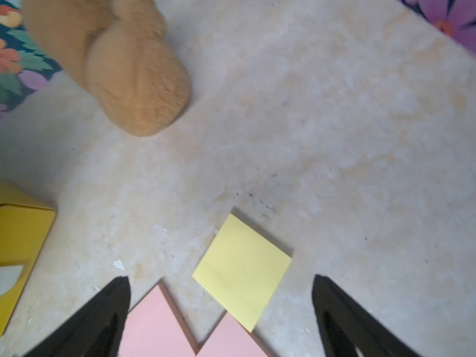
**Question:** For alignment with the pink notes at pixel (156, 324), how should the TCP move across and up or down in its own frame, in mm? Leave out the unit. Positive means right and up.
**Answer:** (-69, -157)

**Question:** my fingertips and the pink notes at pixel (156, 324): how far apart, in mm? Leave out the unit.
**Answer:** 185

